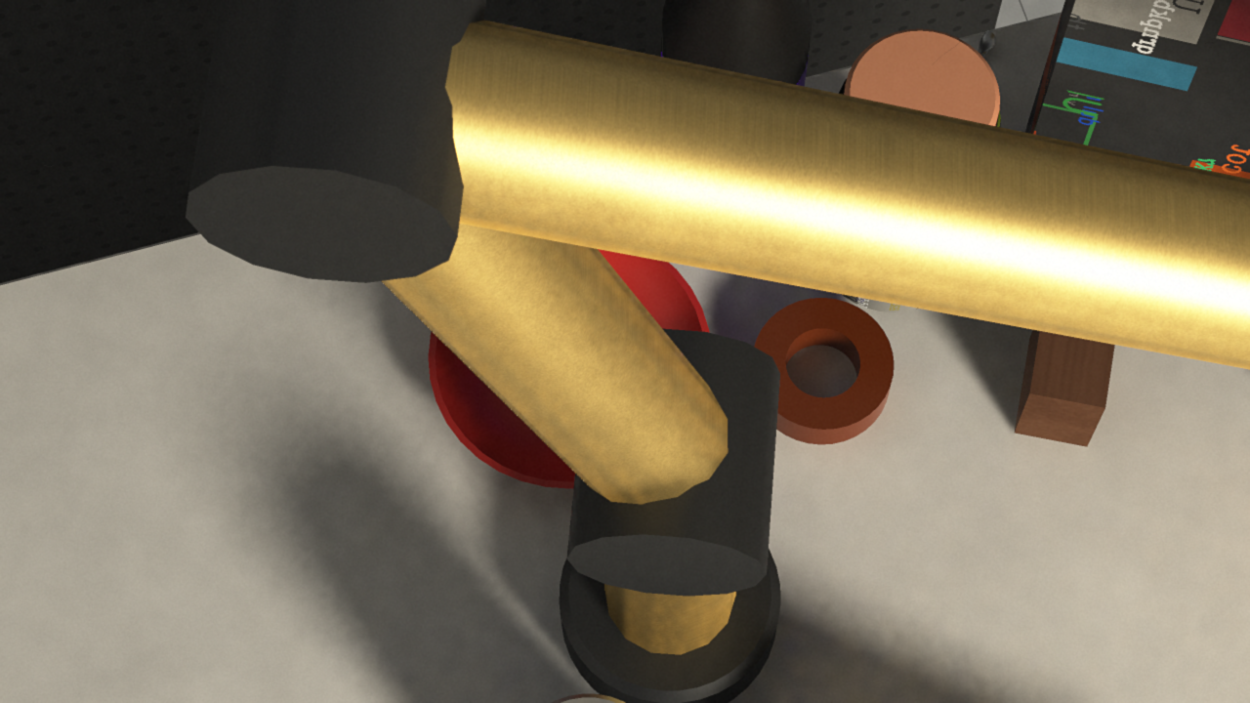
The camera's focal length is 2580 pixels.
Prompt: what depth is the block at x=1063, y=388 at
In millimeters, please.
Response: Roughly 1070mm.

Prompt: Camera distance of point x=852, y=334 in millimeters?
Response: Roughly 1110mm.

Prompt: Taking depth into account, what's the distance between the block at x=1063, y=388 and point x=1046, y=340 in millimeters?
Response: Roughly 22mm.

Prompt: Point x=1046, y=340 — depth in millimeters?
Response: Roughly 1078mm.

